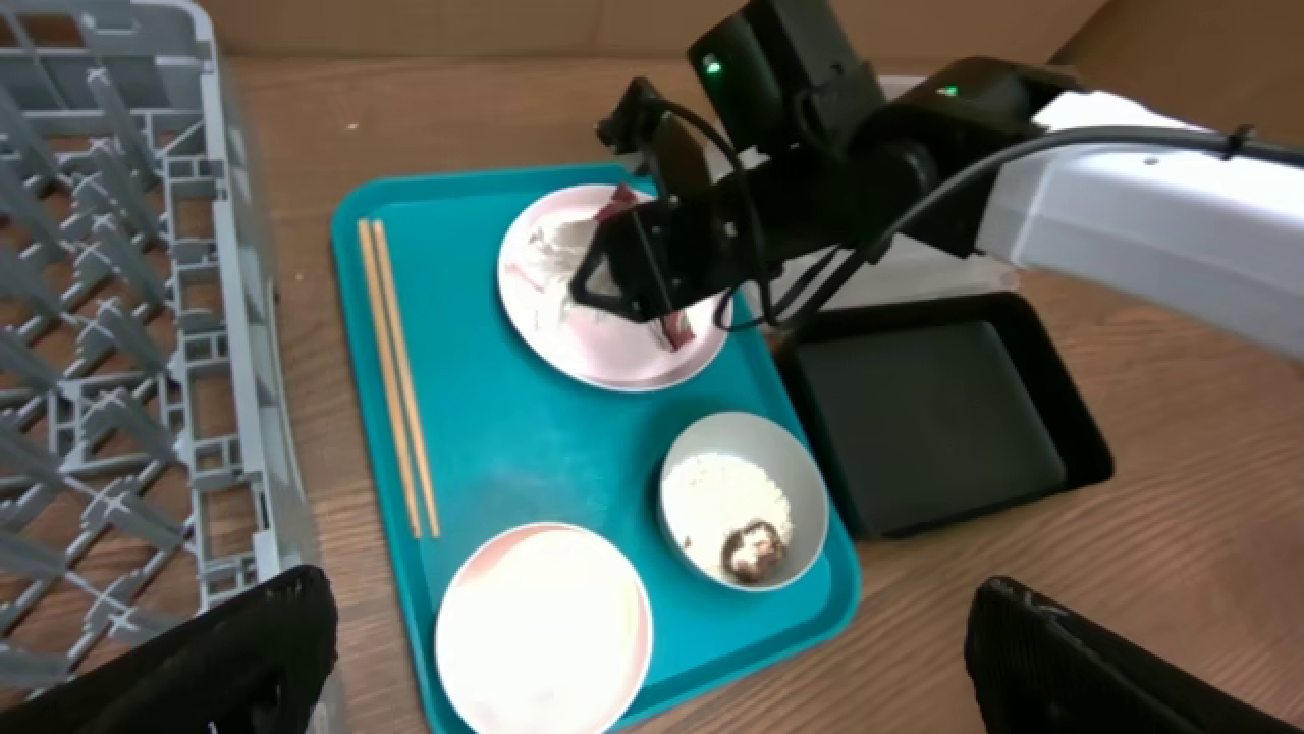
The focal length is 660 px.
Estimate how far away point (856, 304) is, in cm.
56.1
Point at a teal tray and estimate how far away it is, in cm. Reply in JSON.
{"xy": [545, 445], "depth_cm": 46.1}
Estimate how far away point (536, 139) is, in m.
0.583
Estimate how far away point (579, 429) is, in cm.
47.4
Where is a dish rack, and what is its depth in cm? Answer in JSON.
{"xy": [188, 459], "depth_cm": 37.7}
